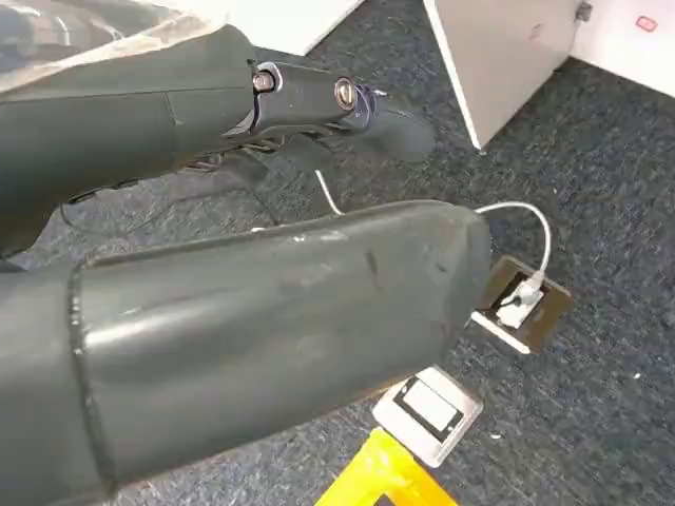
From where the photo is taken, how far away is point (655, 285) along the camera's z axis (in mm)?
665

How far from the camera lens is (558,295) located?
68.6 centimetres

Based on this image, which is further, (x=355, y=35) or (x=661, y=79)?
(x=355, y=35)

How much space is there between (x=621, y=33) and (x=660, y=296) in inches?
17.41

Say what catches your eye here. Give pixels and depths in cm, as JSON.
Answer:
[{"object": "floor socket", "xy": [523, 306], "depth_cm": 68.0}]

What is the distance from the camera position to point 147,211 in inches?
36.94

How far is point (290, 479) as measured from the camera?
2.172ft

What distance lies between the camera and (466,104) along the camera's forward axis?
682 millimetres

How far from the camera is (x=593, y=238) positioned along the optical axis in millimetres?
713

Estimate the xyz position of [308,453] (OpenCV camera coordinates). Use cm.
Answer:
(-4.4, 30.1, 67.1)

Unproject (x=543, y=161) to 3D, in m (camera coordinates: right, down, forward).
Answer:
(0.352, -0.156, 0.784)

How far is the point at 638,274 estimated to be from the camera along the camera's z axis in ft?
2.221

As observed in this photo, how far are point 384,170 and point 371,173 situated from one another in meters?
0.024

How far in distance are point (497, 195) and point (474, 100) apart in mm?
170

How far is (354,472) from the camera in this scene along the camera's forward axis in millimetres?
646

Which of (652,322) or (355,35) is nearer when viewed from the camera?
(652,322)

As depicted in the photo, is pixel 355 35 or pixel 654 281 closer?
pixel 654 281

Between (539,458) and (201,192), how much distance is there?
2.465ft
